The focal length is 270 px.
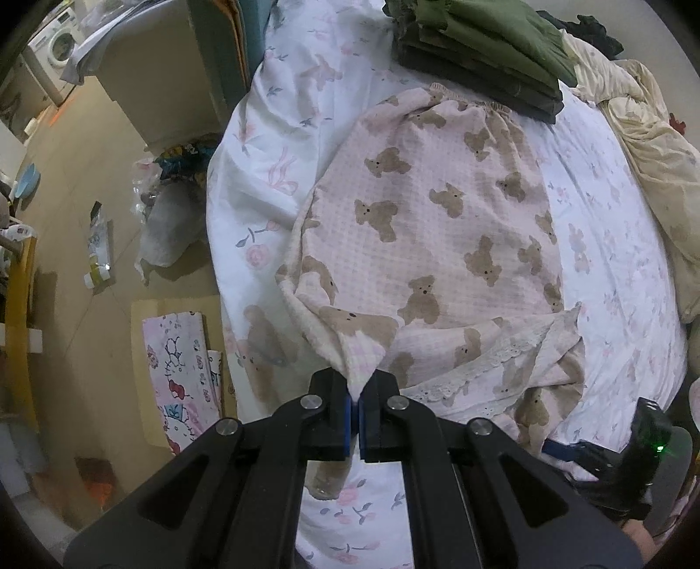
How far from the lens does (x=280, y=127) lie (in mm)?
241

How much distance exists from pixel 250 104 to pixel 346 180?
156 millimetres

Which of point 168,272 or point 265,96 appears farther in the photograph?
point 168,272

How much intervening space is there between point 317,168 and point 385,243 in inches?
3.78

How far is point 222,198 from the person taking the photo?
212 mm

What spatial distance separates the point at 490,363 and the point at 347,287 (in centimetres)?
12.6

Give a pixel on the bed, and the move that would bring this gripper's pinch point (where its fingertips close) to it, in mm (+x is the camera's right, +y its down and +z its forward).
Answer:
[280,131], offset (-71, -187, 110)

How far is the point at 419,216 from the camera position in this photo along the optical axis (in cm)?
24.2

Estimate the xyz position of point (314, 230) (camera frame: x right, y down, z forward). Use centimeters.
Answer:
(-2.9, -4.0, 21.1)

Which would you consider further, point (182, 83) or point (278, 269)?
point (182, 83)

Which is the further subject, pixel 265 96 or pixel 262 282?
pixel 265 96

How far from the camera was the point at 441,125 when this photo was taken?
272mm

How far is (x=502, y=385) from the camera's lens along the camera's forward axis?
179 millimetres

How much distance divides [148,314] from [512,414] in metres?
0.680

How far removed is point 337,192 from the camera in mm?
232

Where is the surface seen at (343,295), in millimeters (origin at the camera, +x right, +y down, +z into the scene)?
(-6, 11, 205)

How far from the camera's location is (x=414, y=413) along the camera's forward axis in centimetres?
7.3

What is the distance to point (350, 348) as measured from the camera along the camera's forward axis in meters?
0.101
